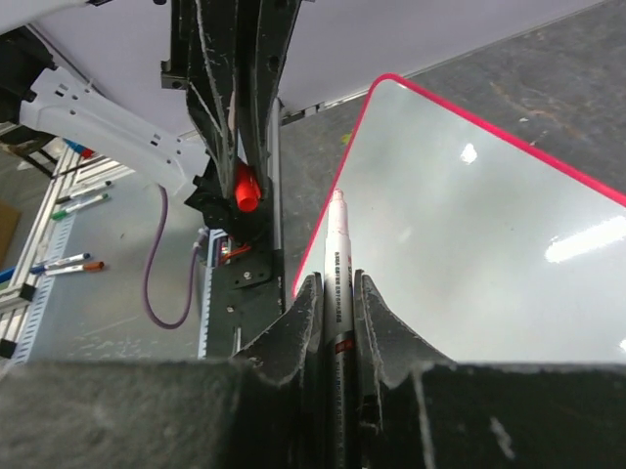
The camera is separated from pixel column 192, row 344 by 0.607 m.
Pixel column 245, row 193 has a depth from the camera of 0.256 m.
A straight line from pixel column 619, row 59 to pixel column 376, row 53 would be 0.387 m long.
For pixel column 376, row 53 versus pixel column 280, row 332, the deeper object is pixel column 376, row 53.
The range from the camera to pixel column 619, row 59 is 0.561 m.
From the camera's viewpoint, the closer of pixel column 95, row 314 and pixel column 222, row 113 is pixel column 222, row 113.
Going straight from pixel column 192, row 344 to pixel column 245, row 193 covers 0.415 m.
